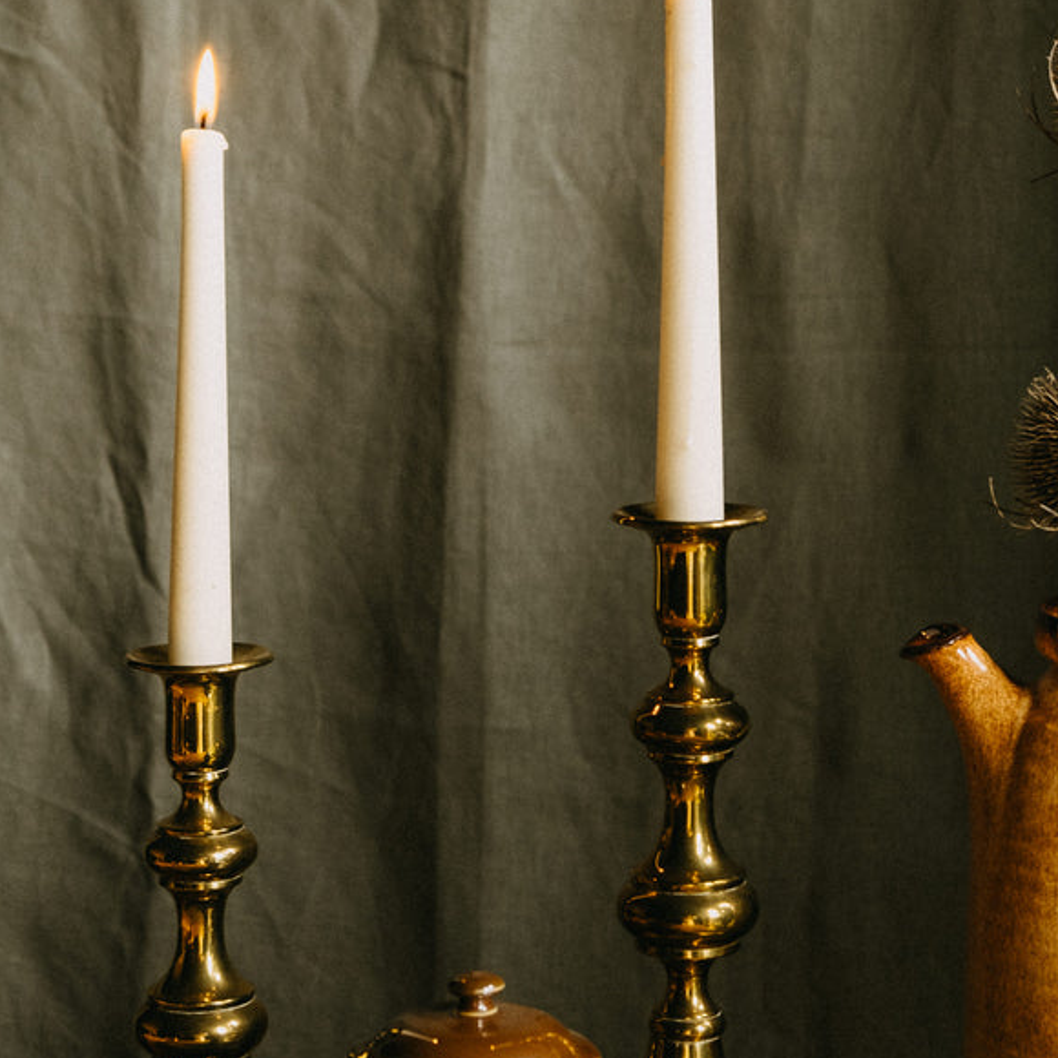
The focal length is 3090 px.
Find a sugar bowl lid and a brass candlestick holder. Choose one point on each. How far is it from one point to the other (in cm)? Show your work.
Sugar bowl lid: pixel (473, 1051), depth ≈ 96.3 cm
Brass candlestick holder: pixel (695, 931), depth ≈ 103.8 cm
Offset in the image plane ≈ 7.4 cm
Depth offset = 103.8 − 96.3 = 7.5 cm
Straight-line distance = √(offset in the image plane² + depth offset²) = √(7.4² + 7.5²) = 10.5 cm
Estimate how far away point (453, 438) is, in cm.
130.6
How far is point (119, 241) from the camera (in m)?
1.311
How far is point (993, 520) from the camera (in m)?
1.306
